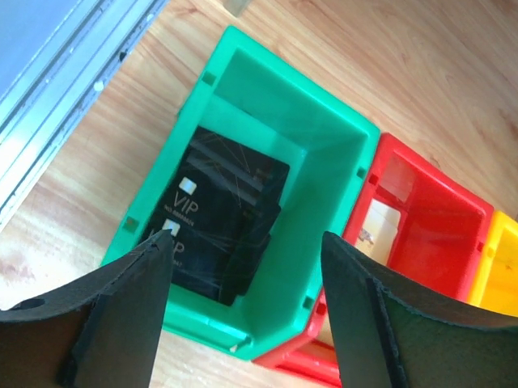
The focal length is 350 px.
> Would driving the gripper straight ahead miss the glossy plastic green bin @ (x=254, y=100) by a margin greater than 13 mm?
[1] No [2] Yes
[2] Yes
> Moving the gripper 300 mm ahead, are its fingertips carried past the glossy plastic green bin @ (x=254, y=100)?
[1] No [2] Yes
[2] Yes
